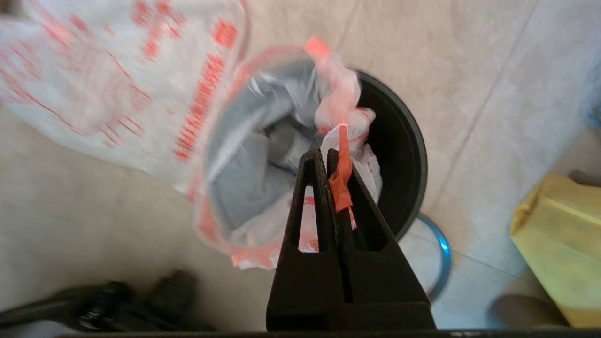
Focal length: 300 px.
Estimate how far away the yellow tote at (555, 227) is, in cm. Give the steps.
True size ≈ 24.0 cm
Opposite edges: (555, 173), (555, 303)
Size in the image = 303 - 173 = 130 px
Distance = focal length · true size / size in the image = 300 · 24.0 / 130 = 55.4 cm
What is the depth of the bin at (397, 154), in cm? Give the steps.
True size ≈ 16.6 cm
Opposite edges: (383, 83), (411, 224)
Size in the image = √((411 - 383)² + (224 - 83)²) = 144 px
Distance = focal length · true size / size in the image = 300 · 16.6 / 144 = 34.6 cm
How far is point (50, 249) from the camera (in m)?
0.679
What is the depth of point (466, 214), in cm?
62.1
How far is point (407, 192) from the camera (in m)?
0.363
